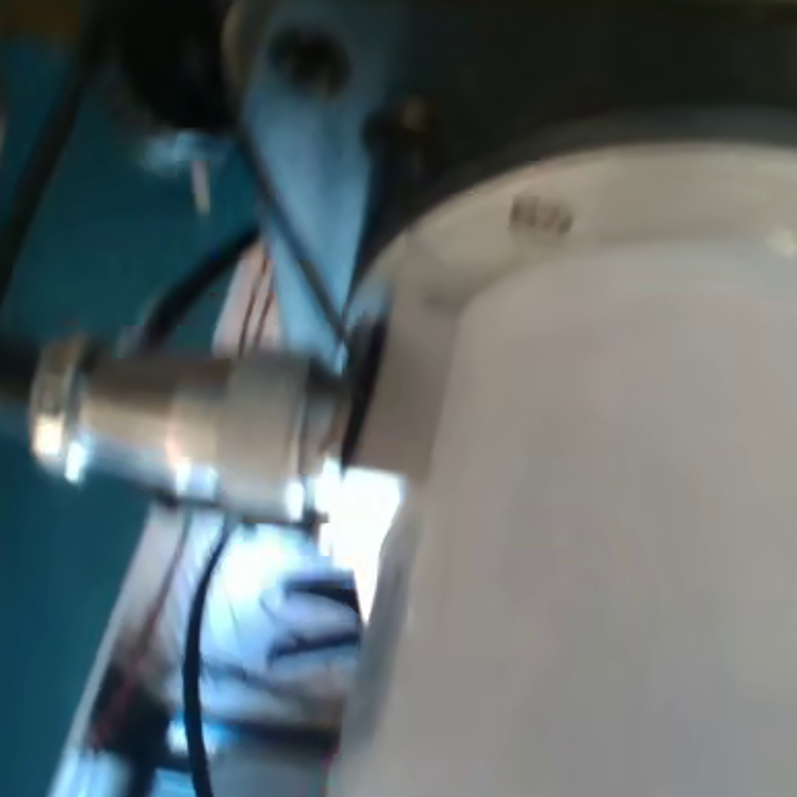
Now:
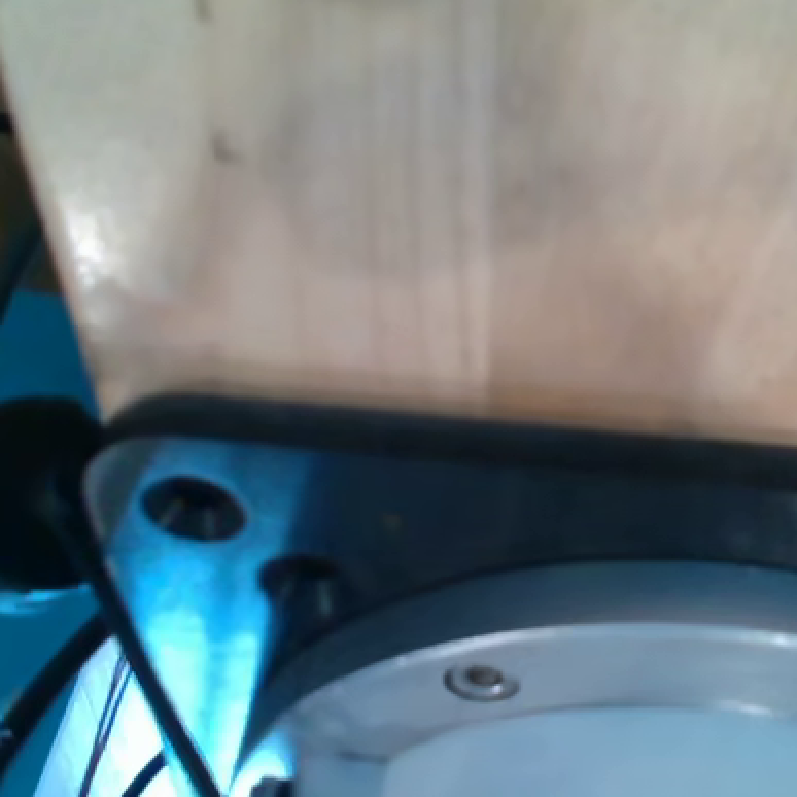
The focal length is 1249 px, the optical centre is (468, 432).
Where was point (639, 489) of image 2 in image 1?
[674, 34]
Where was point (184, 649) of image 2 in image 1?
[304, 200]
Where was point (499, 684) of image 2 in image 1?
[556, 218]
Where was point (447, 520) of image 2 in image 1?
[516, 68]
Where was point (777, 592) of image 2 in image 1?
[781, 119]
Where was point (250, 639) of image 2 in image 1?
[355, 193]
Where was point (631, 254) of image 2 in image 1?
out of view
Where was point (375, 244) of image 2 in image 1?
out of view
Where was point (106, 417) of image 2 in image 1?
out of view
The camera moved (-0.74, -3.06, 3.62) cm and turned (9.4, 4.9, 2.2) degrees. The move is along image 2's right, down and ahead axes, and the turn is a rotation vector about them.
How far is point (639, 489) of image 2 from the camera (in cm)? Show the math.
Same point in image 1: (674, 34)
Lens distortion: small
Without the rotation = (674, 34) rotated by (-9.4, -4.9, -2.2) degrees = (549, 248)
Shift in y = 248 − 489 = -241 px
Pixels from centre = 248 − 432 = -184 px
Depth = (focal length × move down − pixels from centre × move ahead) ÷ shift = (1249 × (-3.06) − (-184) × 3.62) ÷ (-241) = (-3821.94 − (-666.08)) ÷ (-241) = -3155.86 ÷ (-241) = 13.1 cm
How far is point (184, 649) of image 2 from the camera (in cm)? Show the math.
Same point in image 1: (304, 200)
Lens distortion: small
Without the rotation = (304, 200) rotated by (-9.4, -4.9, -2.2) degrees = (192, 414)
Shift in y = 414 − 649 = -235 px
Pixels from centre = 414 − 432 = -18 px
Depth = (focal length × move down − pixels from centre × move ahead) ÷ shift = (1249 × (-3.06) − (-18) × 3.62) ÷ (-235) = (-3821.94 − (-65.16)) ÷ (-235) = -3756.78 ÷ (-235) = 16.0 cm
